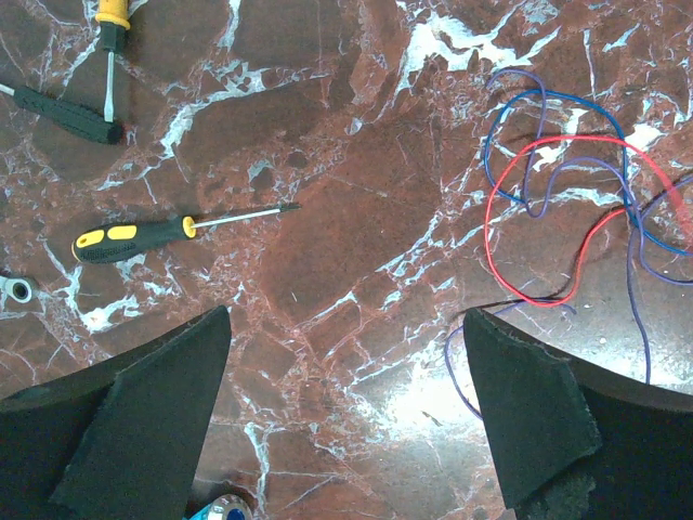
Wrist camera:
- jaw tip to the black-and-yellow screwdriver seen at (x=112, y=243) distance (millimeters): 199
- claw tip to the yellow-handled screwdriver seen at (x=112, y=16) distance (millimeters): 246
- remaining stroke from the fingertips to the wrench (millimeters): 106
- the wrench lateral side relative to the gripper: left
